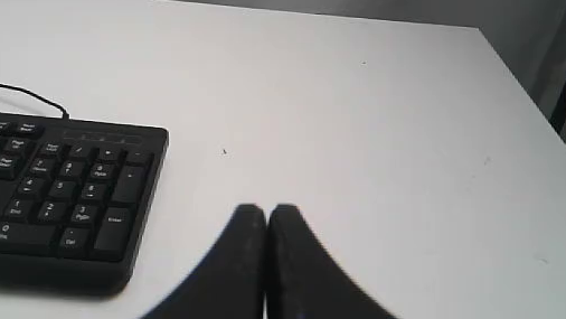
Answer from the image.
**Operator question: is the keyboard at [18, 199] on the right of the gripper?**
No.

**How much further along its pointing direction must the tool tip go to reach the level of the keyboard at [18, 199]? I need it in metres.**
About 0.201 metres, forward only.

